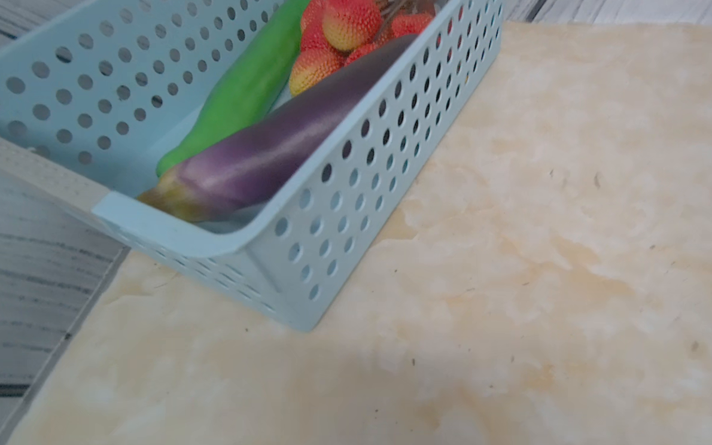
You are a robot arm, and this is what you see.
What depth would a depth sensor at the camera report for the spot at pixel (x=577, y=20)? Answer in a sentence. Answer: It's roughly 322 mm from the lens.
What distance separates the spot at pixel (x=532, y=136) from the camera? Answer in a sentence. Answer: It's about 246 mm away.
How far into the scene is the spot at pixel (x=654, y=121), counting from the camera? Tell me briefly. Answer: Depth: 237 mm.
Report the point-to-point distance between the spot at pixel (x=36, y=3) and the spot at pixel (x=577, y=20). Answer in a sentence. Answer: They're about 368 mm apart.
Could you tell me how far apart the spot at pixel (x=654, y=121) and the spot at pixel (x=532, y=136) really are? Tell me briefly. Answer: Best guess: 82 mm.
